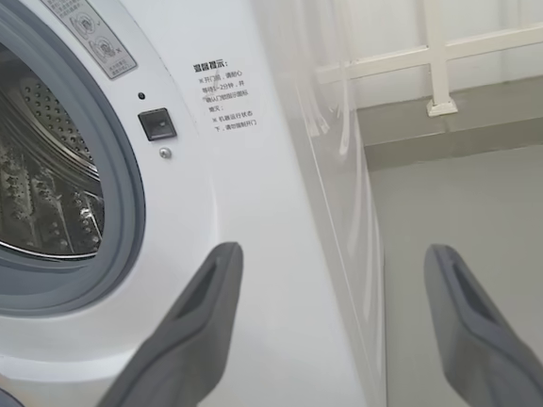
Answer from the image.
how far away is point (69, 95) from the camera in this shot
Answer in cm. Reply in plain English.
The estimated depth of point (69, 95) from the camera is 33.8 cm.
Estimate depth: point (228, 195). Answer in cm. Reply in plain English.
The camera is separated from point (228, 195) by 33.9 cm.
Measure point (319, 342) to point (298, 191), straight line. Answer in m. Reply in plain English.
Going straight from point (319, 342) to point (298, 191) covers 0.156 m.
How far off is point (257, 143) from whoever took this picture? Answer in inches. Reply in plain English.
From the viewpoint of this photo, point (257, 143) is 12.2 in away.
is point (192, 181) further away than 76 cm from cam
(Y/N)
N
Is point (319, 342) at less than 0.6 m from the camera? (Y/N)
Y
